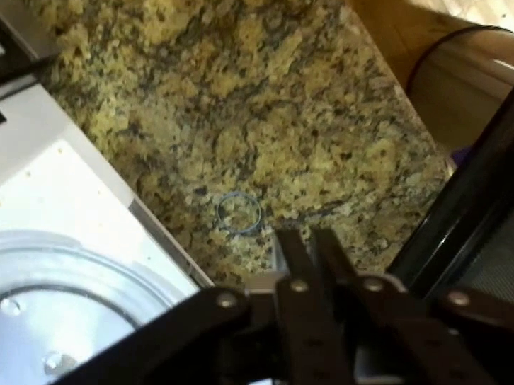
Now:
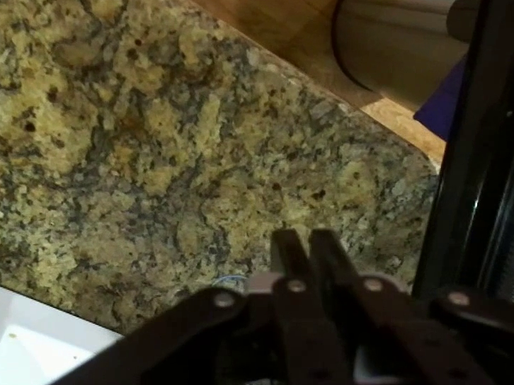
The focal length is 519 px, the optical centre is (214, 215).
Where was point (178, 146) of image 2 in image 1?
[252, 62]
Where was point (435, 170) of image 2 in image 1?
[446, 178]
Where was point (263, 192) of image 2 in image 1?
[302, 132]
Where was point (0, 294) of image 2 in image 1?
[62, 116]
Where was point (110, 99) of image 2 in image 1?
out of view
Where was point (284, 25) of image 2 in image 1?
hidden
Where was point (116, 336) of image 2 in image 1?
[135, 195]
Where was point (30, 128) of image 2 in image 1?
out of view
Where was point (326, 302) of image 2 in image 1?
on the gripper
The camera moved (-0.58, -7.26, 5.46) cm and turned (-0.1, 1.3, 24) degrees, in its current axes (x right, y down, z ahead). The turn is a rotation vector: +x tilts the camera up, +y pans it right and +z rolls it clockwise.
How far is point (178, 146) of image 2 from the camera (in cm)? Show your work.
In image 1: (252, 62)
Lens distortion: small
With the camera's turn undone = (252, 62) rotated by (0.1, -1.3, -24) degrees = (175, 61)
Shift in y = 61 - 146 = -85 px
Pixels from centre = 61 - 215 = -154 px
Depth = (focal length * move down - pixels from centre * move ahead) / shift = (519 * (-7.26) - (-154) * 5.46) / (-85) = (-3767.94 - (-840.84)) / (-85) = -2927.1 / (-85) = 34.4 cm
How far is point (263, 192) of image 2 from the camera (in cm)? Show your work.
In image 1: (302, 132)
Lens distortion: small
With the camera's turn undone = (302, 132) rotated by (0.1, -1.3, -24) degrees = (249, 105)
Shift in y = 105 - 192 = -87 px
Pixels from centre = 105 - 215 = -110 px
Depth = (focal length * move down - pixels from centre * move ahead) / shift = (519 * (-7.26) - (-110) * 5.46) / (-87) = (-3767.94 - (-600.6)) / (-87) = -3167.34 / (-87) = 36.4 cm
